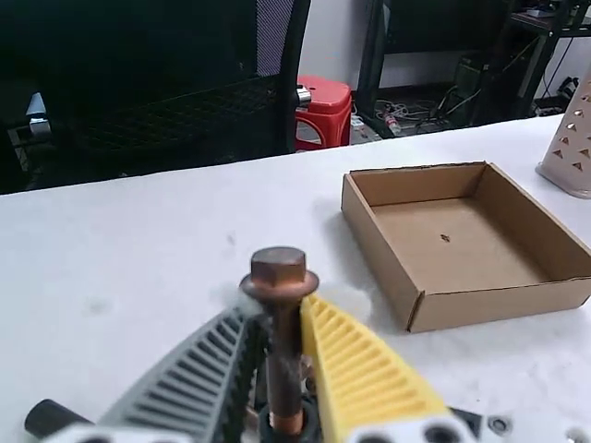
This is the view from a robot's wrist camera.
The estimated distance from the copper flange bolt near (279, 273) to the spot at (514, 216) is thirty-five centimetres.
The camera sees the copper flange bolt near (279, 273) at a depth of eleven centimetres.
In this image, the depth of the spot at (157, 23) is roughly sixty-seven centimetres.
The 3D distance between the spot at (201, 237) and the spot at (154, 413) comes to thirty centimetres.
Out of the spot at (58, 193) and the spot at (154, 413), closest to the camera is the spot at (154, 413).
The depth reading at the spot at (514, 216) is thirty-eight centimetres.
